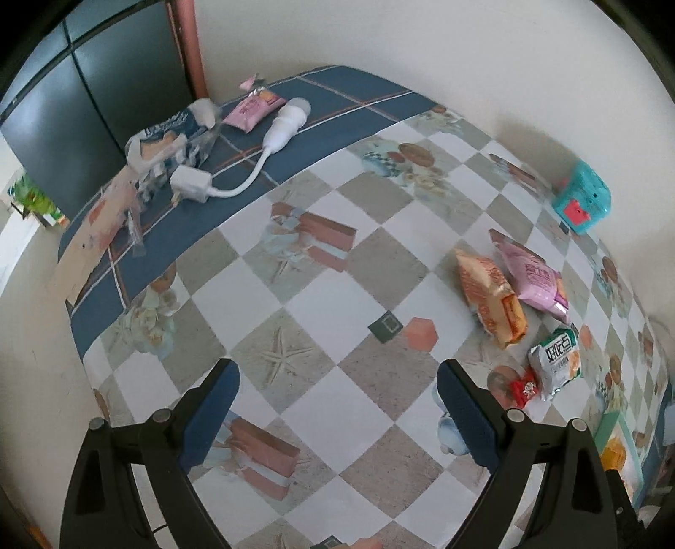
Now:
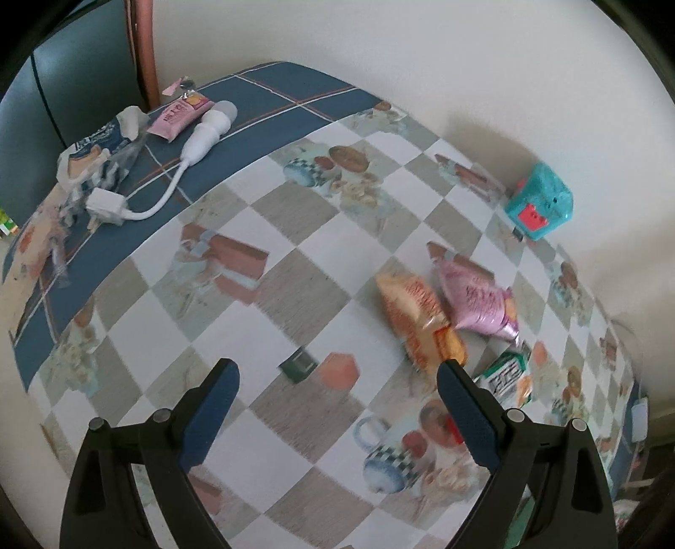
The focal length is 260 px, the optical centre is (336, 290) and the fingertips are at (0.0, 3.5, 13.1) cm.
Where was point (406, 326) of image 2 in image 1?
[478, 294]
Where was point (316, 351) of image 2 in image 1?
[401, 315]
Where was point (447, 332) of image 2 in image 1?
[513, 299]
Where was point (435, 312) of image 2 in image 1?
[503, 281]
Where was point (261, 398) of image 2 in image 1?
[350, 357]
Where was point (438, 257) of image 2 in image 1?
[499, 242]
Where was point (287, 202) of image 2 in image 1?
[368, 188]
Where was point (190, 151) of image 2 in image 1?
[272, 141]
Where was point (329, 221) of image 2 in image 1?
[406, 205]
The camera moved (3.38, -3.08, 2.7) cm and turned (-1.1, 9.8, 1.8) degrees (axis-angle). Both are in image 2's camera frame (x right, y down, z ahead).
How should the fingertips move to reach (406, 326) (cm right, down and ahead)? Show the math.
In image 1: (478, 294)
Lens distortion: large, but it mostly cancels out here
Without the rotation = (478, 294) rotated by (1.1, -9.8, -1.8) degrees = (425, 285)
Shift in y = 285 − 326 = -41 px
Pixels from centre = 285 − 290 = -5 px
Depth = (focal length × move down − pixels from centre × move ahead) ÷ shift = (260 × (-3.08) − (-5) × 2.7) ÷ (-41) = (-800.8 − (-13.5)) ÷ (-41) = -787.3 ÷ (-41) = 19.2 cm
Right of the camera ≈ 5.4 cm
Down from the camera ≈ 2.8 cm
From the fingertips = (right, down, depth) − fingertips = (5.4, 2.8, 19.2) − (0.0, 3.5, 13.1) = (5.4, -0.7, 6.1) cm
Between the fingers? no
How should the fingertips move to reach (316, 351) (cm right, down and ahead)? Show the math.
In image 1: (401, 315)
Lens distortion: small
Without the rotation = (401, 315) rotated by (1.1, -9.8, -1.8) degrees = (356, 308)
Shift in y = 308 − 351 = -43 px
Pixels from centre = 308 − 290 = 18 px
Depth = (focal length × move down − pixels from centre × move ahead) ÷ shift = (260 × (-3.08) − 18 × 2.7) ÷ (-43) = (-800.8 − 48.6) ÷ (-43) = -849.4 ÷ (-43) = 19.8 cm
Right of the camera ≈ -1.5 cm
Down from the camera ≈ 4.8 cm
From the fingertips = (right, down, depth) − fingertips = (-1.5, 4.8, 19.8) − (0.0, 3.5, 13.1) = (-1.5, 1.3, 6.7) cm
Between the fingers? no
